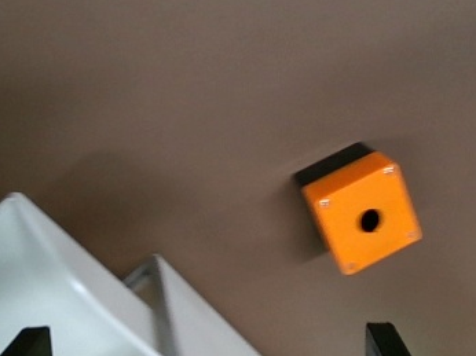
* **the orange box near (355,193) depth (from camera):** 426 millimeters
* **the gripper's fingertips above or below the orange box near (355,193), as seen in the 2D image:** Below
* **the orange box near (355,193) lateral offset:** Right: 103 millimeters
